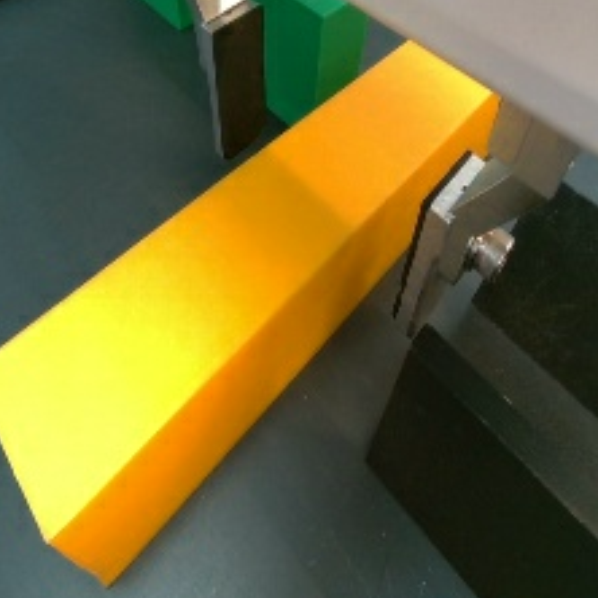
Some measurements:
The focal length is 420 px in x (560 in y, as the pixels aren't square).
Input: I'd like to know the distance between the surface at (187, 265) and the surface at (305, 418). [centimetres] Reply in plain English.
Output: The distance separating the surface at (187, 265) and the surface at (305, 418) is roughly 5.2 centimetres.
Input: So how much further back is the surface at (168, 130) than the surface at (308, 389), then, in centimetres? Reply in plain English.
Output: The distance from the camera to the surface at (168, 130) exceeds that to the surface at (308, 389) by 5.5 centimetres.
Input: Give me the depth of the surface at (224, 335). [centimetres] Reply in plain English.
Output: Relative to the camera, the surface at (224, 335) sits at a depth of 9.9 centimetres.
